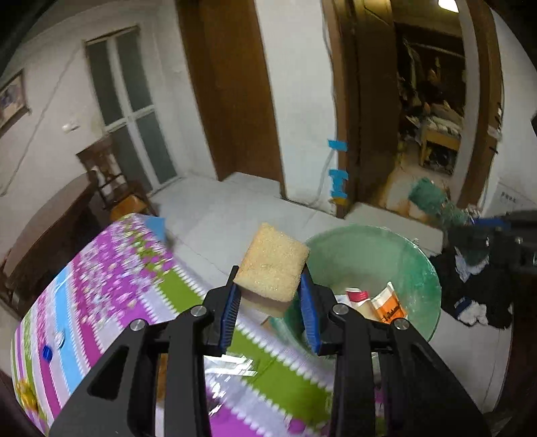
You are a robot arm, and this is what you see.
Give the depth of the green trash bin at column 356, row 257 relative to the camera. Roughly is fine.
35 cm.
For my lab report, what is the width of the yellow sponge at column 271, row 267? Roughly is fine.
3 cm.
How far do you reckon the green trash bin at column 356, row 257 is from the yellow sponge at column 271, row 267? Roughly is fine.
29 cm.
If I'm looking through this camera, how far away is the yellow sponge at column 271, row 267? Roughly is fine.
11 cm.
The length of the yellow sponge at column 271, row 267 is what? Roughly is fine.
5 cm.
